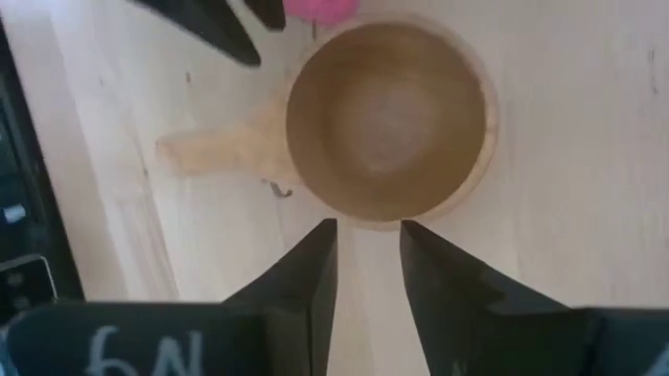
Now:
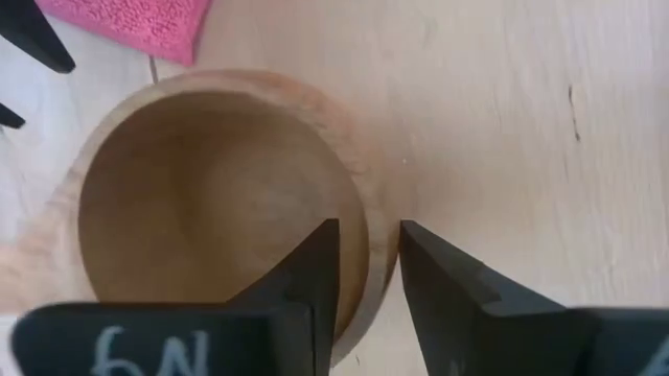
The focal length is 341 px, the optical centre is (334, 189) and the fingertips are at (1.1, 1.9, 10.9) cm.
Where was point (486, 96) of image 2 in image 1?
[594, 65]
